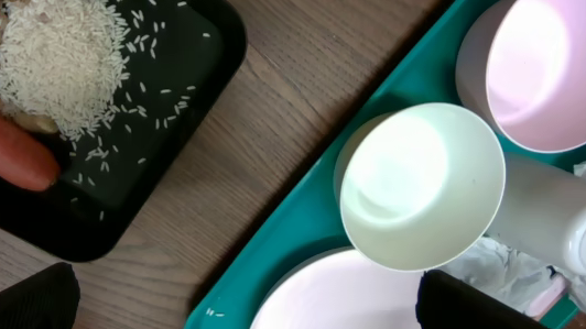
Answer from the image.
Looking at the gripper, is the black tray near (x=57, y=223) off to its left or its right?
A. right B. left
B.
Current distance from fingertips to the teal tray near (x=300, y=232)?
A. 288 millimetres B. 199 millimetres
B.
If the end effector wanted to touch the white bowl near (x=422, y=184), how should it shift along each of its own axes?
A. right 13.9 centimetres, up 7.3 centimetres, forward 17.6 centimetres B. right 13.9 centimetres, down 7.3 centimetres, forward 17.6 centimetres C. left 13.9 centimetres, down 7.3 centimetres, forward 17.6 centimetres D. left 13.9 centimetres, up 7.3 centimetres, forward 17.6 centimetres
B.
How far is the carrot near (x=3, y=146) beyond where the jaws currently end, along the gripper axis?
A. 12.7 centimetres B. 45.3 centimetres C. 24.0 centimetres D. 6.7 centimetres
A.
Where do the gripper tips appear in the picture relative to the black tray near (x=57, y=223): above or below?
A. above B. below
B.
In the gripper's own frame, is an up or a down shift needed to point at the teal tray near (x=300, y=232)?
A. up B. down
B.
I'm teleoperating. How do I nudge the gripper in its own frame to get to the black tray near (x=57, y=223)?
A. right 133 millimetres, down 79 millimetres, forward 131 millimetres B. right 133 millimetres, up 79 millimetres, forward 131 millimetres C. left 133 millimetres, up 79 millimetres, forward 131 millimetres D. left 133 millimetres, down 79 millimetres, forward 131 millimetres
D.
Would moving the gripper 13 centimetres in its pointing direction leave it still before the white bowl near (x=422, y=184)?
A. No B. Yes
B.
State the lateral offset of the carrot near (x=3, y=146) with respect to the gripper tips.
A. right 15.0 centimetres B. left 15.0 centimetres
B.
